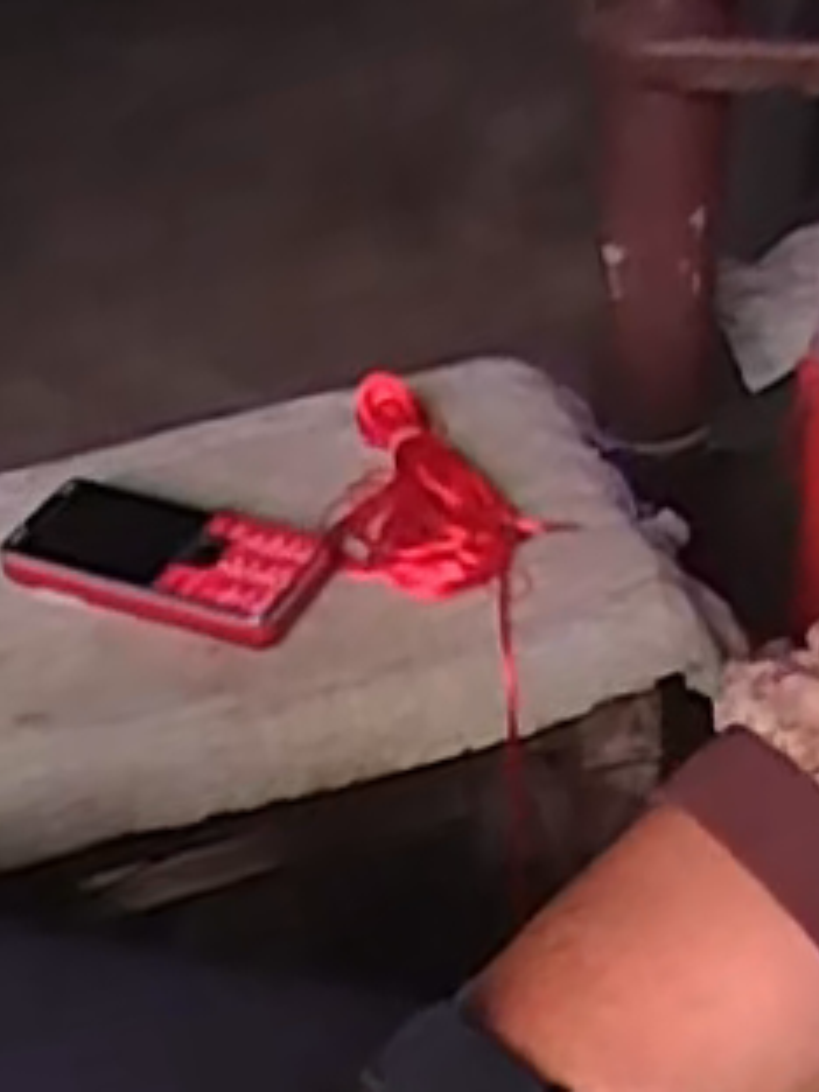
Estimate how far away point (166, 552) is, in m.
0.744
